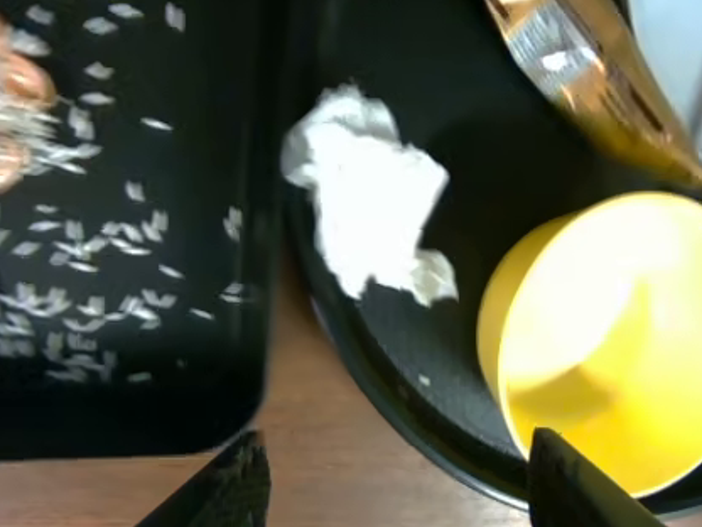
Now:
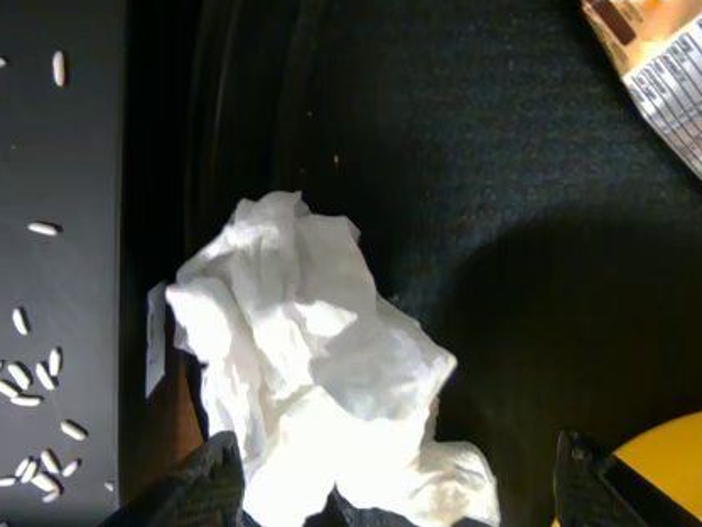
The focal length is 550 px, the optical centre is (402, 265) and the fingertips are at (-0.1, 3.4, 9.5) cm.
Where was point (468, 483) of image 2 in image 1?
[438, 273]
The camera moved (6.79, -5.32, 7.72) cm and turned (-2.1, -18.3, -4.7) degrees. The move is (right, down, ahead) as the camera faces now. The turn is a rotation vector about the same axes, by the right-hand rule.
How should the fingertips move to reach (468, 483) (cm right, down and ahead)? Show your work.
Match in image 1: (438, 273)
Lens distortion: small
Corrected for the turn = (438, 273) rotated by (2.1, 18.3, 4.7) degrees = (625, 263)
Shift in y = 263 - 483 = -220 px
Pixels from centre = 263 - 265 = -2 px
Depth = (focal length * move down - pixels from centre * move ahead) / shift = (550 * (-5.32) - (-2) * 7.72) / (-220) = (-2926 - (-15.44)) / (-220) = -2910.56 / (-220) = 13.2 cm
Right of the camera = (x - centre x) * depth / focal length = (468 - 402) * 13.2 / 550 = 1.6 cm
Down from the camera = (y - centre y) * depth / focal length = (483 - 265) * 13.2 / 550 = 5.2 cm
From the fingertips = (right, down, depth) - fingertips = (1.6, 5.2, 13.2) - (-0.1, 3.4, 9.5) = (1.7, 1.8, 3.7) cm
Would closing now pinch that exact spot? no
